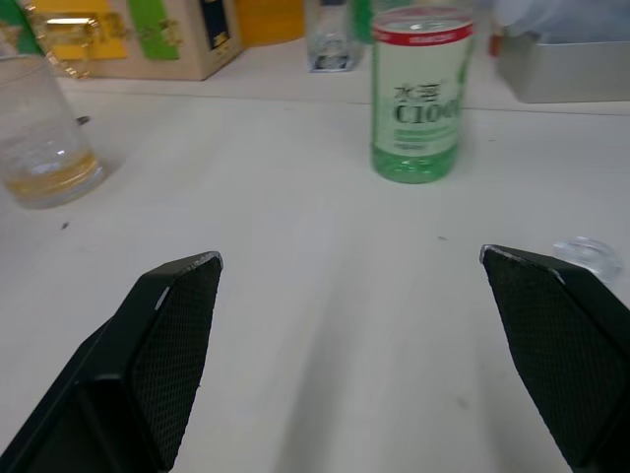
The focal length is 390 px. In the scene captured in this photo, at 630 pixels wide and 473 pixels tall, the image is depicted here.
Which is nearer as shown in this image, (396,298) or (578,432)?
(578,432)

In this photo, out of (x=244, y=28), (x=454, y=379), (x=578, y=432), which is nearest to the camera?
(x=578, y=432)

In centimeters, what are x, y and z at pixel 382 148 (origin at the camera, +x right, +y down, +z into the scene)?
(4.8, -6.0, 27.4)

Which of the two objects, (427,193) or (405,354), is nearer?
(405,354)

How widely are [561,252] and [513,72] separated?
0.24 meters

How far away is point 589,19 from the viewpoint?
1.090ft

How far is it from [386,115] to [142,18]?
350mm

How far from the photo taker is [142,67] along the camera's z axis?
0.48 meters

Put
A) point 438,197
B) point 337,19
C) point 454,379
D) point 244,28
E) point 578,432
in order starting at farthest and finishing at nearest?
point 244,28, point 337,19, point 438,197, point 454,379, point 578,432

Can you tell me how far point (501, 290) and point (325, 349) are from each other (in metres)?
0.10

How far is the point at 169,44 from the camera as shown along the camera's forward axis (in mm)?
450

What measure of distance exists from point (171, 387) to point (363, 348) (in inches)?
4.86

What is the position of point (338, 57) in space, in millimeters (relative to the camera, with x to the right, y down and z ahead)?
(26, -200, 441)

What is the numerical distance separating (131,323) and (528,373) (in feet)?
0.26

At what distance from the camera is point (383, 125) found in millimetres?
263

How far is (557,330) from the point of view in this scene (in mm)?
72

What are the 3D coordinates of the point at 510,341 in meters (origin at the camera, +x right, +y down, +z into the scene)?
(0.046, 0.026, 0.091)

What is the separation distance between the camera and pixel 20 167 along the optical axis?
0.27 meters

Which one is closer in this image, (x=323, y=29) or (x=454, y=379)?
(x=454, y=379)

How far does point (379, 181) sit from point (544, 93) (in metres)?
0.20

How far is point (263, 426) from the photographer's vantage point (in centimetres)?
15.6

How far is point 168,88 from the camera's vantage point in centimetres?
46.1

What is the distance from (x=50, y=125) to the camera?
26.6 centimetres
